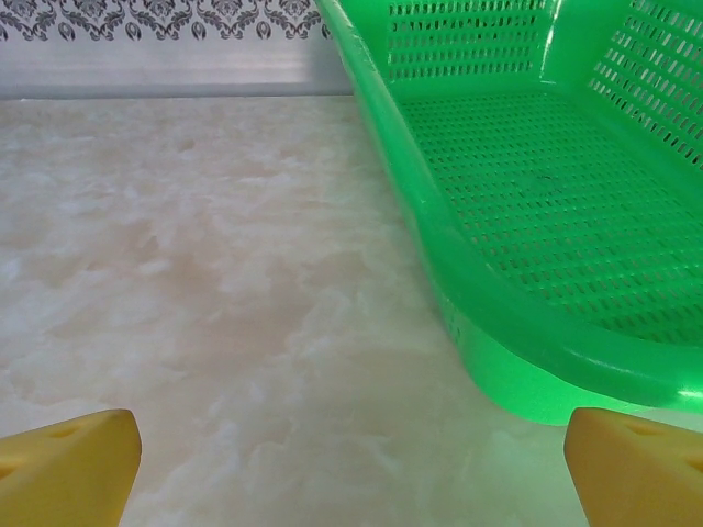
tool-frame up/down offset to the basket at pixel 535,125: 1 in up.
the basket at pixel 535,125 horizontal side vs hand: Right.
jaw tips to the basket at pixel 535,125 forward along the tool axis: 11 in.
